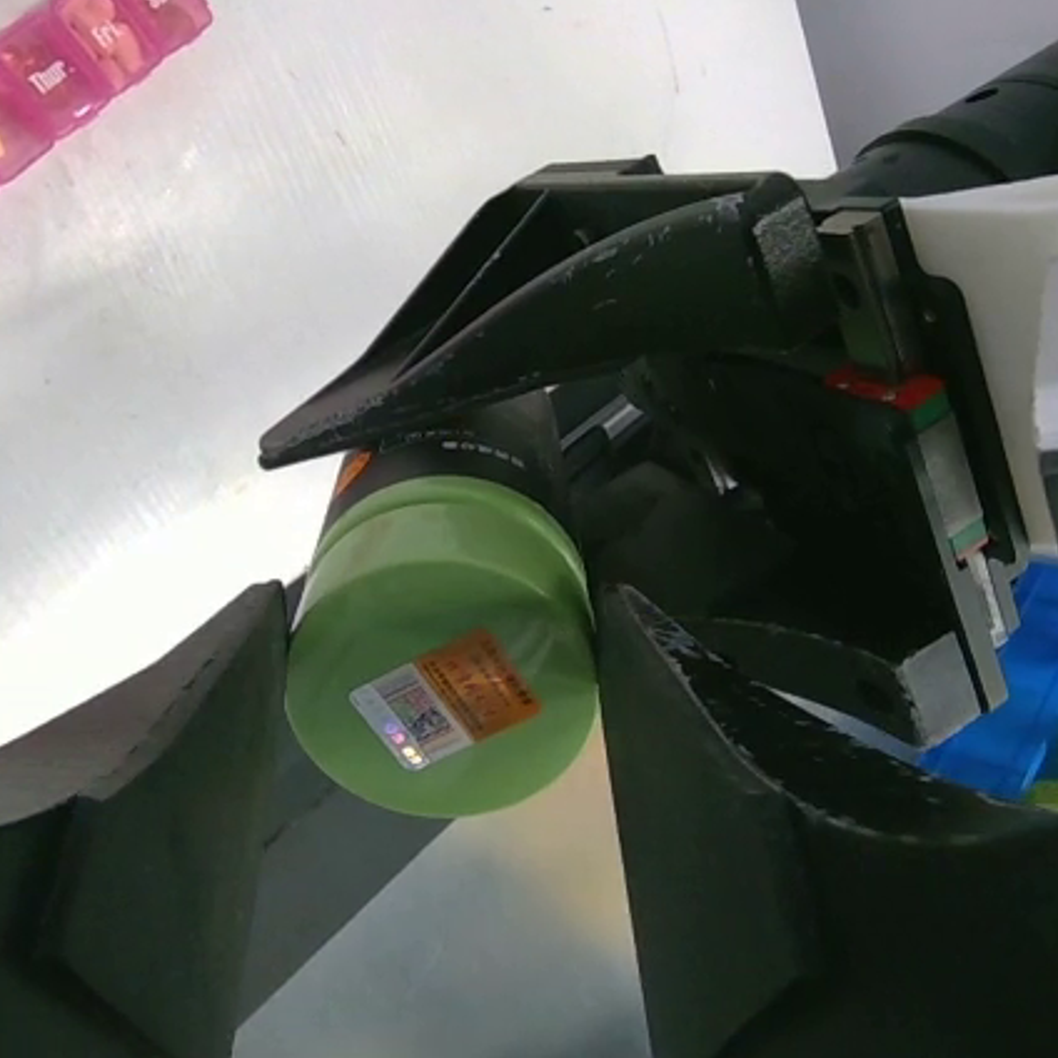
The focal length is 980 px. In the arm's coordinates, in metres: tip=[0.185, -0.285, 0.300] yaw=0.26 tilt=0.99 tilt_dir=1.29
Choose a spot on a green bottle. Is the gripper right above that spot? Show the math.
Green bottle: at (442, 672)
Spot straight below the gripper: (441, 602)
Error right in the image: about -0.001 m
Error up in the image: about -0.010 m
Image right, in the arm's axes = (cos(yaw), sin(yaw)) = (cos(0.26), sin(0.26)) = (0.966, 0.257)
Image up, in the arm's axes = (-sin(yaw), cos(yaw)) = (-0.257, 0.966)
Move = error right * image right + error up * image up = -0.001 * (0.966, 0.257) + (-0.010) * (-0.257, 0.966) = (0.002, -0.010) m
Goal = tip + move = (0.185, -0.285) + (0.002, -0.010) = (0.187, -0.295) m
Length of the move = sqrt(0.002^2 + (-0.010)^2) = 0.010 m
Lined up (within 0.02 m)? 0.010 < 0.02, so yes
